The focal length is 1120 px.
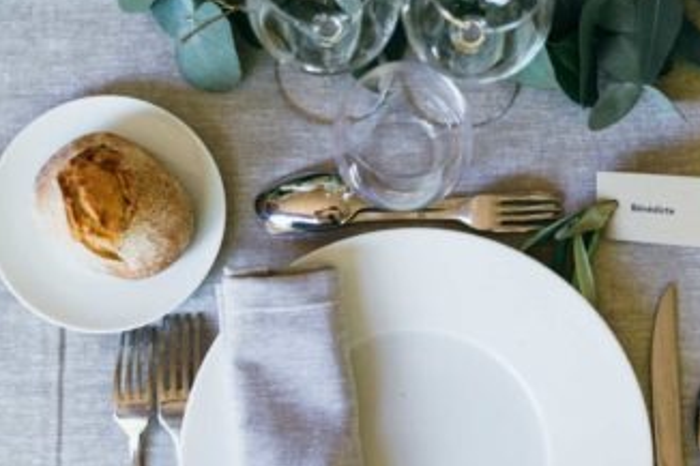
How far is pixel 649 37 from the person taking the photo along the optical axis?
972mm

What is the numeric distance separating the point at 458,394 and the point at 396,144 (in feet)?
0.73

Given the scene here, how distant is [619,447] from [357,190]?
30cm

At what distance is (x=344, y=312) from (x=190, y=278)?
0.14 meters

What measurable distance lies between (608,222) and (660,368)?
13 cm

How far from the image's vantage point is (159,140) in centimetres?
98

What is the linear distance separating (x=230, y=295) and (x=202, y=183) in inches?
4.4

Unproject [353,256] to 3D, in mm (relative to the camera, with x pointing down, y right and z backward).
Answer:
(19, 2, -958)

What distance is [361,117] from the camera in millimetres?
998

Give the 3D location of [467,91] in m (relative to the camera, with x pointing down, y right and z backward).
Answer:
(-0.13, 0.11, -1.02)

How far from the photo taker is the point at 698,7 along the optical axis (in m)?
1.04

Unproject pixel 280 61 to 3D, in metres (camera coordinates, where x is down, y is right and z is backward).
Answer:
(-0.15, -0.06, -0.98)

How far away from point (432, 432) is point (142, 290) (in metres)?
0.27

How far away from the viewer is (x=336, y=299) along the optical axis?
3.06 ft

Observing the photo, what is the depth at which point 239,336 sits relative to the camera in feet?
3.02

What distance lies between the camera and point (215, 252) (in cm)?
97

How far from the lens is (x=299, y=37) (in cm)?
88

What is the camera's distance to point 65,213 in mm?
911
